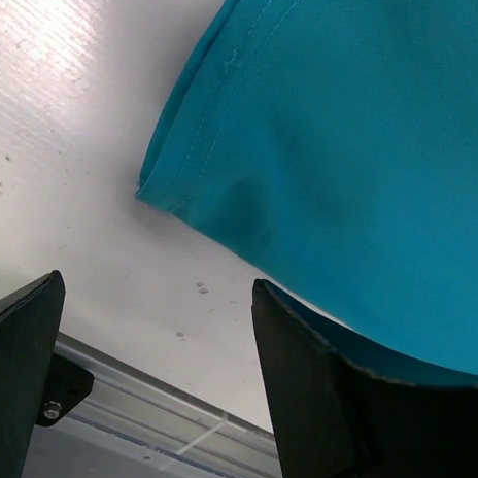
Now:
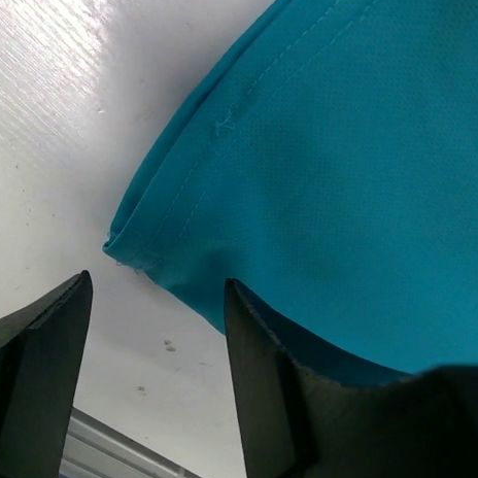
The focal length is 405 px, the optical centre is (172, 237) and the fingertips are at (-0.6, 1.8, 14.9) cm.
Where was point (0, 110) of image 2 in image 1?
[34, 81]
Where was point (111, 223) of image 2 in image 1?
[140, 170]
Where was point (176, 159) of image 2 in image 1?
[192, 105]
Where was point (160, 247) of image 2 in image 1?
[185, 186]
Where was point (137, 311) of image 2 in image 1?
[169, 255]
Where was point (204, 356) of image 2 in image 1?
[235, 295]
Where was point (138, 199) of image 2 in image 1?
[162, 144]
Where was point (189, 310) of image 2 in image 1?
[217, 246]
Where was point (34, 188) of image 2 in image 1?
[69, 149]
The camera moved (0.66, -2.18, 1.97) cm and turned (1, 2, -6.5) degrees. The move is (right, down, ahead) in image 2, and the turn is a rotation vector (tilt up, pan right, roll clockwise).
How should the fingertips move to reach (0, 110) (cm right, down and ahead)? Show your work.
In image 1: (34, 81)
Lens distortion: small
Without the rotation = (34, 81) rotated by (-1, -2, 6.5) degrees = (37, 72)
Shift in y = 72 - 110 = -38 px
Pixels from centre = 72 - 237 = -165 px
Depth = (focal length * move down - pixels from centre * move ahead) / shift = (405 * (-2.18) - (-165) * 1.97) / (-38) = (-882.9 - (-325.05)) / (-38) = -557.85 / (-38) = 14.7 cm
Right of the camera = (x - centre x) * depth / focal length = (0 - 172) * 14.7 / 405 = -6.2 cm
Down from the camera = (y - centre y) * depth / focal length = (110 - 237) * 14.7 / 405 = -4.6 cm
Offset = (right, down, depth) - fingertips = (-6.2, -4.6, 14.7) - (-0.6, 1.8, 14.9) = (-5.6, -6.4, -0.2) cm
Is that point where the fingertips would close? no
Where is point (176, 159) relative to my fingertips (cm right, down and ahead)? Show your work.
In image 1: (192, 105)
Lens distortion: small
Without the rotation = (192, 105) rotated by (-1, -2, 6.5) degrees = (192, 115)
Shift in y = 115 - 159 = -44 px
Pixels from centre = 115 - 237 = -122 px
Depth = (focal length * move down - pixels from centre * move ahead) / shift = (405 * (-2.18) - (-122) * 1.97) / (-44) = (-882.9 - (-240.34)) / (-44) = -642.56 / (-44) = 14.6 cm
Right of the camera = (x - centre x) * depth / focal length = (176 - 172) * 14.6 / 405 = 0.1 cm
Down from the camera = (y - centre y) * depth / focal length = (159 - 237) * 14.6 / 405 = -2.8 cm
Offset = (right, down, depth) - fingertips = (0.1, -2.8, 14.6) - (-0.6, 1.8, 14.9) = (0.7, -4.6, -0.3) cm
Is that point where the fingertips would close? no
